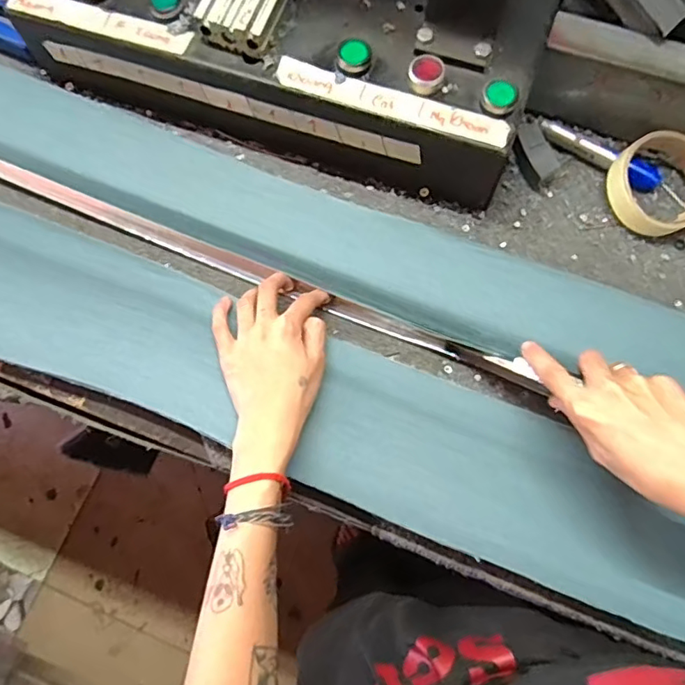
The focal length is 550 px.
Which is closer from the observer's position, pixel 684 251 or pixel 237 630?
pixel 237 630

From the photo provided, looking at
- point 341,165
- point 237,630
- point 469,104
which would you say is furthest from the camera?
point 341,165

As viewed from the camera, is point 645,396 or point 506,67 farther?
point 506,67

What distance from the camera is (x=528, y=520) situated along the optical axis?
1.334 feet

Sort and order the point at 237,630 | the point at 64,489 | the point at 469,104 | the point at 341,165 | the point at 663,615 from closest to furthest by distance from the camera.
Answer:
the point at 237,630 → the point at 663,615 → the point at 469,104 → the point at 341,165 → the point at 64,489

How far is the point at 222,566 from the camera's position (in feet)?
1.165

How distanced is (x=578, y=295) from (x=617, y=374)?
0.359 ft

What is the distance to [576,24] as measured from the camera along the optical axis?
47.1cm

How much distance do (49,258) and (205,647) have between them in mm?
347

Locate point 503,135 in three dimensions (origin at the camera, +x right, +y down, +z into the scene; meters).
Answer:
(0.126, -0.162, 0.432)

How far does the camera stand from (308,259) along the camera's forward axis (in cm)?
47.9

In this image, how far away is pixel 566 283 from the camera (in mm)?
457

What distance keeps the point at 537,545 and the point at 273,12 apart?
0.467 m

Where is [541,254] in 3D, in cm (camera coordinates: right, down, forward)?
(17.9, -7.9, 49.3)

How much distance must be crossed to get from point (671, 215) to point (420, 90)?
26.0cm

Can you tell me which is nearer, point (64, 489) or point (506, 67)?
point (506, 67)

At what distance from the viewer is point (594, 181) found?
514 millimetres

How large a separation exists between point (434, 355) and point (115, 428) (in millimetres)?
280

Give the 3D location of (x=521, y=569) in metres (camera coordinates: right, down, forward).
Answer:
(0.132, 0.168, 0.398)

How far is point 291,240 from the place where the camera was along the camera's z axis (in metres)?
0.485

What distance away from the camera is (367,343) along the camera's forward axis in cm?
47.2

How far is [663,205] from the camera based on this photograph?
50.8 centimetres

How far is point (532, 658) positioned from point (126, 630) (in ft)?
4.153
